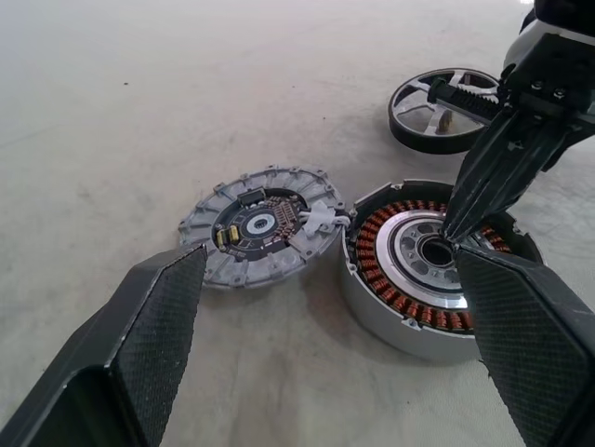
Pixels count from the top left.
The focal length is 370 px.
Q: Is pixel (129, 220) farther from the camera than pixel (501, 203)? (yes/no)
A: yes
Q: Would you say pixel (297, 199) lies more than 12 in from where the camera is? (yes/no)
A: no
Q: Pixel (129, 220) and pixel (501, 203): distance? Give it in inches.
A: 7.5 in
